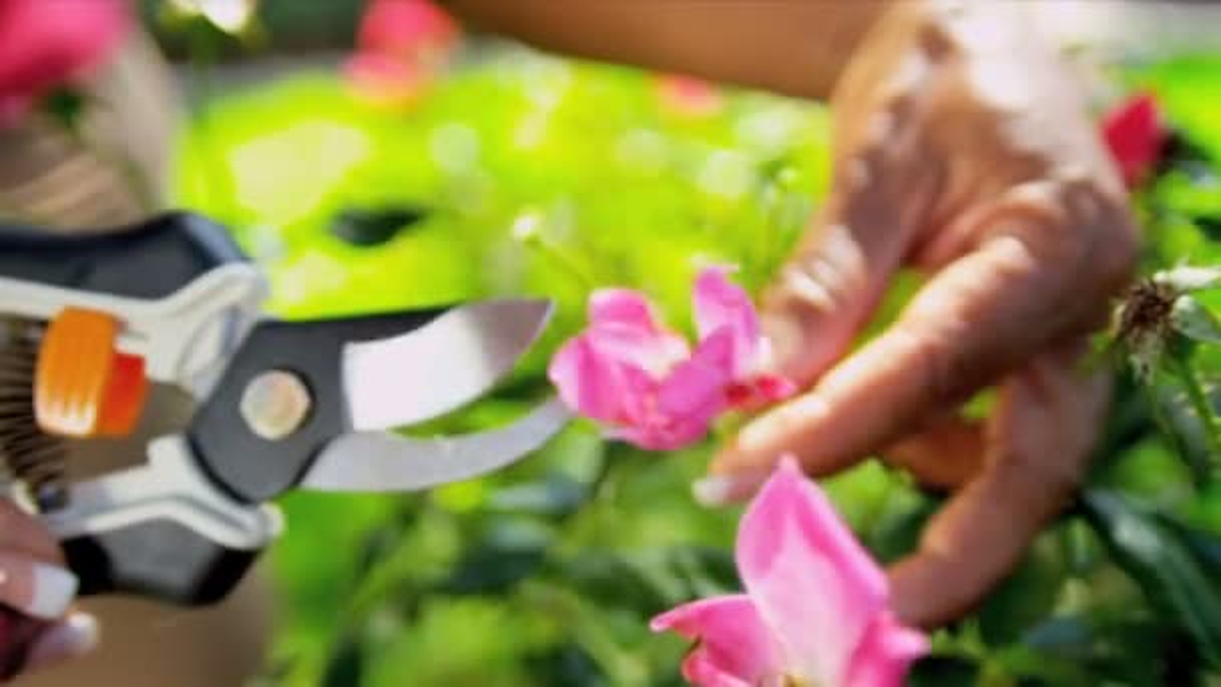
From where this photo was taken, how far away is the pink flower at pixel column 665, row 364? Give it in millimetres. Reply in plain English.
The pink flower at pixel column 665, row 364 has a depth from the camera of 481 millimetres.

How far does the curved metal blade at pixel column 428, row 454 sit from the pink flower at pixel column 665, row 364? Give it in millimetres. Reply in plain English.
A straight line from the pink flower at pixel column 665, row 364 to the curved metal blade at pixel column 428, row 454 would be 49 millimetres long.

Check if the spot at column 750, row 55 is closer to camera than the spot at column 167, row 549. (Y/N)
N.

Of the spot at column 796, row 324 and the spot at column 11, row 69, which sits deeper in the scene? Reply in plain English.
Comparing how far the spot at column 796, row 324 and the spot at column 11, row 69 are from the camera, the farther is the spot at column 11, row 69.

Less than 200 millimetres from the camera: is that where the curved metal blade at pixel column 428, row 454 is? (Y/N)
N.

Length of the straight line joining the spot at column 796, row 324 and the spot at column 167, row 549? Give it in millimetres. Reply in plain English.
The real-world distance between the spot at column 796, row 324 and the spot at column 167, row 549 is approximately 125 millimetres.

